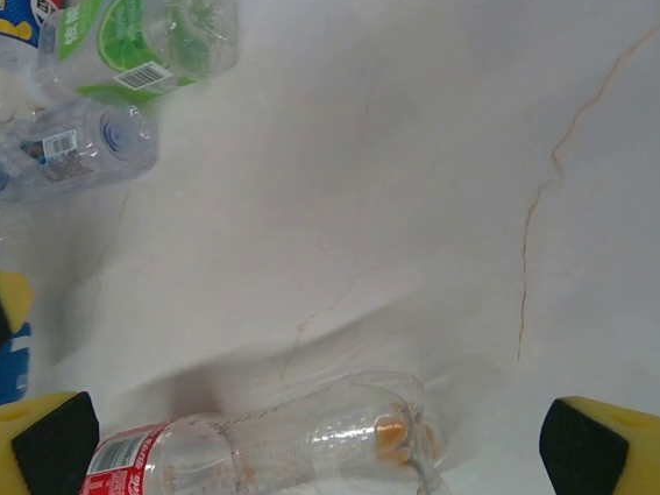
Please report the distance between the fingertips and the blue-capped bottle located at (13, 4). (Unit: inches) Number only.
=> 16
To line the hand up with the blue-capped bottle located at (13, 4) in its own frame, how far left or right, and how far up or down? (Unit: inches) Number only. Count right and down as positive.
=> -9, -3
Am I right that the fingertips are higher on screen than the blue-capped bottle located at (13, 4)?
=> no
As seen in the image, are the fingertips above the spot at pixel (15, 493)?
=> yes
